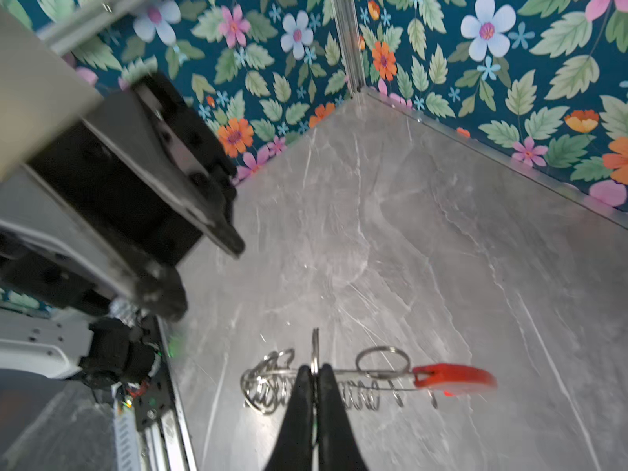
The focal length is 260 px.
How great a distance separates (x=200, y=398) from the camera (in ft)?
1.519

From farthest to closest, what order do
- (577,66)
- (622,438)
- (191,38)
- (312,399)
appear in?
(191,38)
(577,66)
(622,438)
(312,399)

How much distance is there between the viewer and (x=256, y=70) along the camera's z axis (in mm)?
622

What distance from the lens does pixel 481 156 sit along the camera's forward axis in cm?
51.4

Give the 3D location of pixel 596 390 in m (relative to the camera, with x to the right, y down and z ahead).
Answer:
(0.334, 0.173, 0.318)

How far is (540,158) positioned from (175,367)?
2.483 feet

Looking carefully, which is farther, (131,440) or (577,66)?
(131,440)

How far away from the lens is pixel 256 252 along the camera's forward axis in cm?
57.5

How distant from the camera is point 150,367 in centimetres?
49.3

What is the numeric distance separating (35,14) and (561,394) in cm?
88.8

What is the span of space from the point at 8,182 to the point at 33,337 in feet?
1.248

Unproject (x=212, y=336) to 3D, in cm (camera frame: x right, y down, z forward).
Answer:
(-19.4, 18.1, 51.1)

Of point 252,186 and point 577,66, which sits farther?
point 252,186

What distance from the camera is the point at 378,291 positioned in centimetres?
45.4

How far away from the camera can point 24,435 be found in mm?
530

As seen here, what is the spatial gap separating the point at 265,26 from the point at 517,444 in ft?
2.608

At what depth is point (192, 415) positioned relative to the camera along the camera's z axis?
45.4 centimetres
